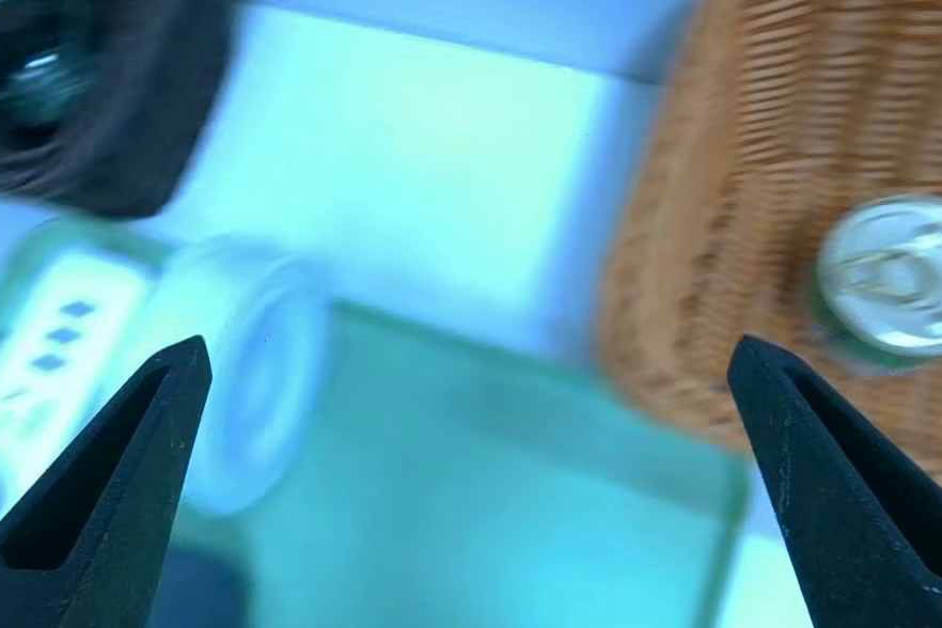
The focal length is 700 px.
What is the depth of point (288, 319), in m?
0.287
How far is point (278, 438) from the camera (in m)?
0.305
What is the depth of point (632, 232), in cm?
24.9
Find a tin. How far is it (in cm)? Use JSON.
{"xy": [908, 281], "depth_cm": 26.8}
